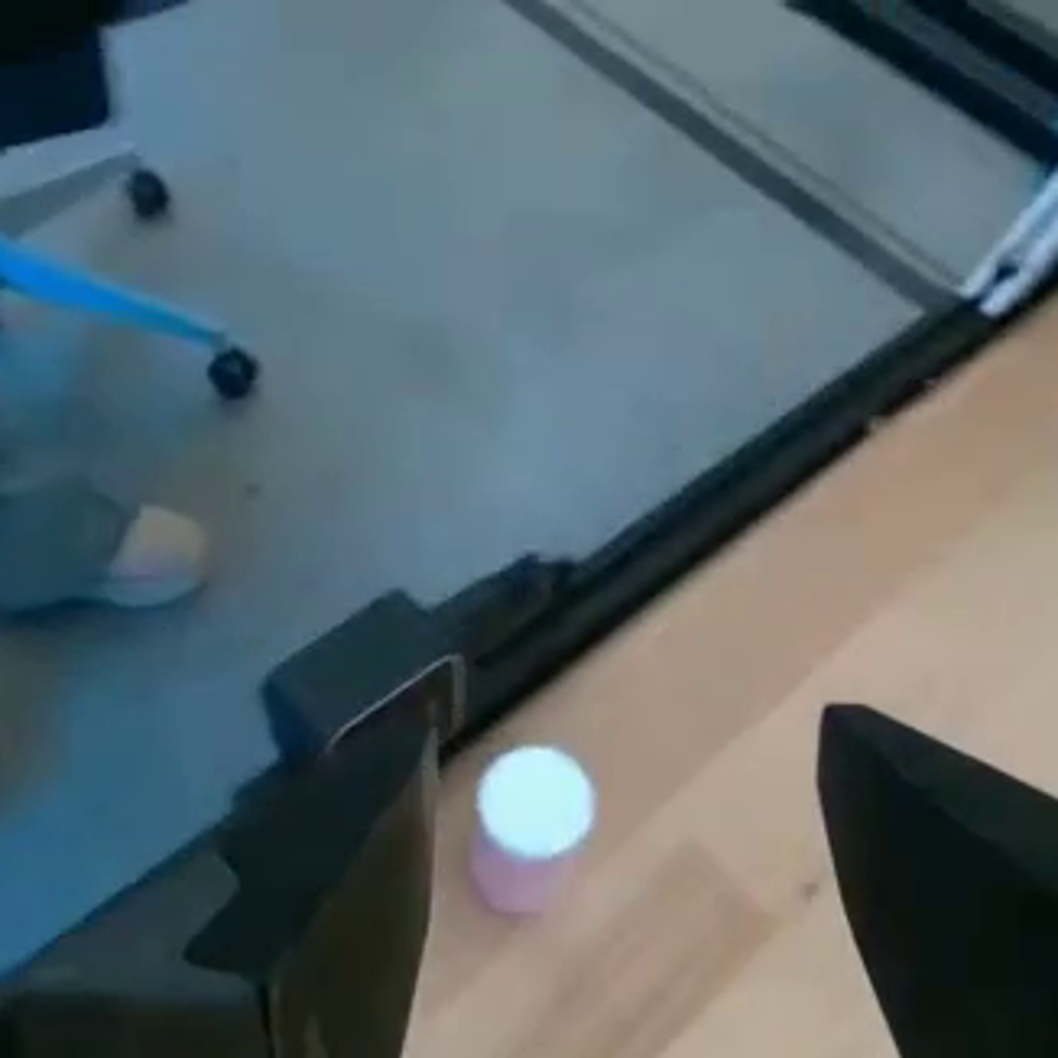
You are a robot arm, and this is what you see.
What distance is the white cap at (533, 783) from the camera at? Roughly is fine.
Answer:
25 centimeters
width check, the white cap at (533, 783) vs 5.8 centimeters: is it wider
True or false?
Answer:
False
